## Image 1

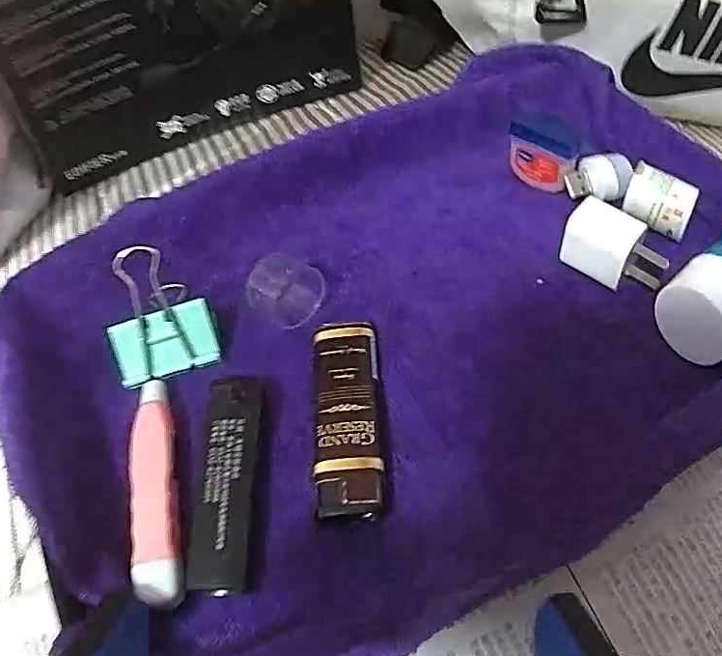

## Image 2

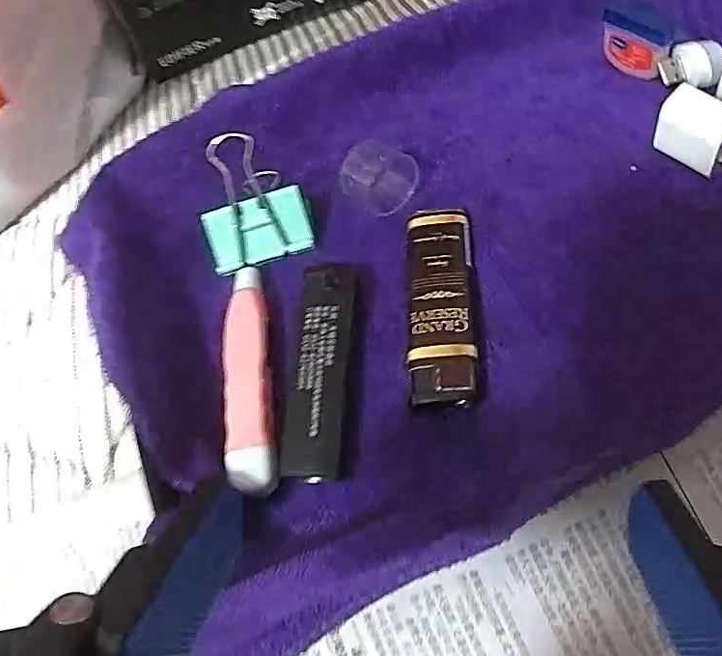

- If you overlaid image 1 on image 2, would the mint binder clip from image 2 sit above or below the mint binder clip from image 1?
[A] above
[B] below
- [A]
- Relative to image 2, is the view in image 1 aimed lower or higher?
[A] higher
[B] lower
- [A]
